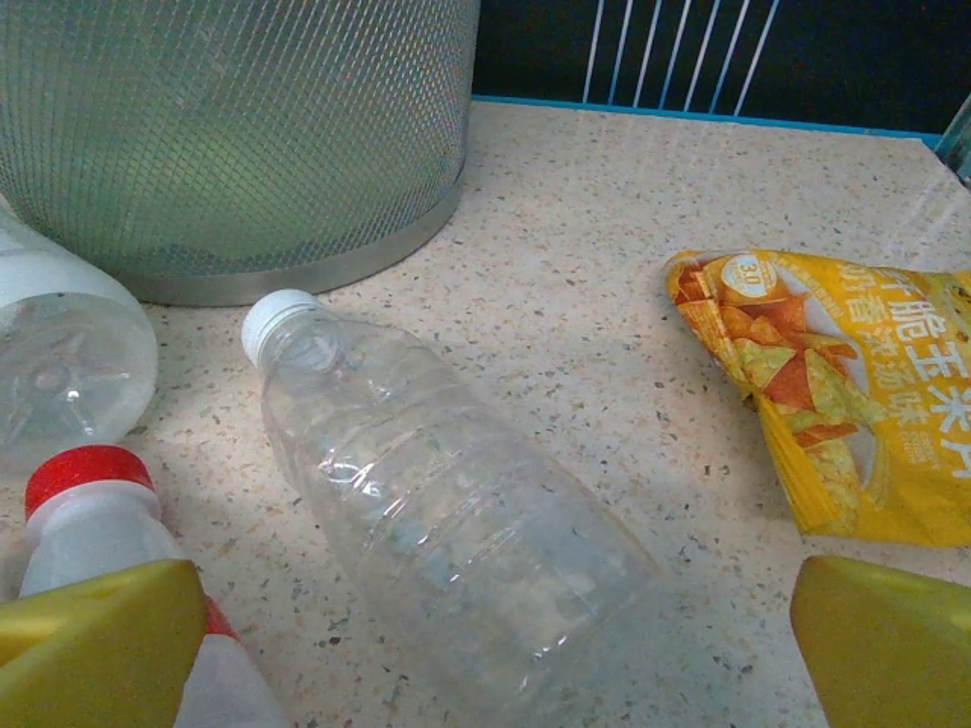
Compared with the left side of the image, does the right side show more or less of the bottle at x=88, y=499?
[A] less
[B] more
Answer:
[A] less
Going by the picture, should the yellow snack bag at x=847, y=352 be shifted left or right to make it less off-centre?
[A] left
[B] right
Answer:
[A] left
